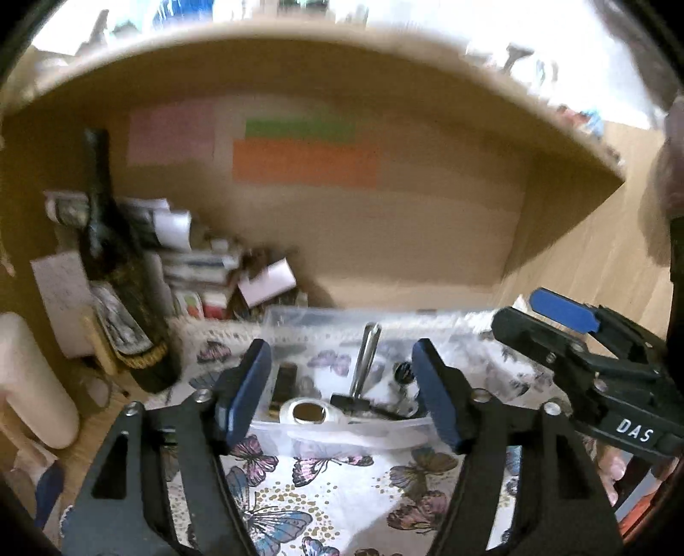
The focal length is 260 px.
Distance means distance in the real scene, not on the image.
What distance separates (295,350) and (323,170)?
24.8 centimetres

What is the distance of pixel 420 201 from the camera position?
390mm

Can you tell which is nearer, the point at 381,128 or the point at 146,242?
the point at 146,242

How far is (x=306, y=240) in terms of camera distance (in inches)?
15.33

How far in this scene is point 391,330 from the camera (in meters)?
0.393

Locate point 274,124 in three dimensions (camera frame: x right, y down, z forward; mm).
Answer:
(-91, -201, 299)

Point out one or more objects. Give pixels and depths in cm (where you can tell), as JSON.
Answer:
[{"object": "clear plastic bin", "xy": [299, 427]}, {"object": "dark wine bottle", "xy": [115, 273]}, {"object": "black block", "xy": [285, 380], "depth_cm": 28.5}, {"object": "metal rod", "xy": [364, 364], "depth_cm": 25.6}]

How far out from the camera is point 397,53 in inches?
4.60

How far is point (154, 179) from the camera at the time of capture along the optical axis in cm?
29.2

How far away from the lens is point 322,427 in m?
0.174

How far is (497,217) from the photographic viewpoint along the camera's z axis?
1.397 ft

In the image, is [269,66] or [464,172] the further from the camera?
[464,172]

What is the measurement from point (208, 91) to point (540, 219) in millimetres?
571

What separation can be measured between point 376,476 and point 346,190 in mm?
358

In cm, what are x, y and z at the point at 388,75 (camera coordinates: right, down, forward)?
(3.8, -16.5, 16.7)

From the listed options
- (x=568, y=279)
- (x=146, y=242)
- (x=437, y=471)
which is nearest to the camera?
(x=437, y=471)

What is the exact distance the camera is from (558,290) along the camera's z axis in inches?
13.44

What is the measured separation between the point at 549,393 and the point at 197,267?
520mm
